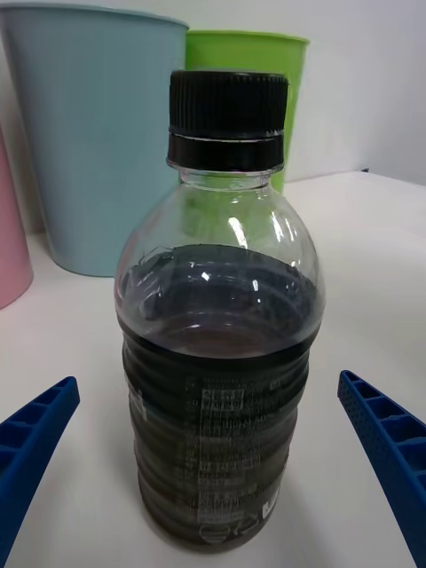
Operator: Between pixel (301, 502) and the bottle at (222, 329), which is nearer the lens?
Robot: The bottle at (222, 329)
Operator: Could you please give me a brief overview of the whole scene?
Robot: A clear plastic bottle with a black cap, partly filled with dark liquid, stands on a white surface between two blue gripper fingers. Behind it are a light blue container and a green one, with part of a pink object at the left edge.
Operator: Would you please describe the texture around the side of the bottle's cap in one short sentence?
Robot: The side of the cap has fine vertical ridges.
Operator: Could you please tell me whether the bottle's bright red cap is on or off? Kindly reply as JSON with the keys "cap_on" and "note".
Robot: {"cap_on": true, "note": "The cap is on the bottle, but it is black, not bright red."}
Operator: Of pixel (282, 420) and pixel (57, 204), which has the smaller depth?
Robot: Pixel (282, 420)
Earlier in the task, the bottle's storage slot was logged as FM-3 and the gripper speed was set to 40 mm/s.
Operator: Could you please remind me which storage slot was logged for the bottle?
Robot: Slot FM-3.
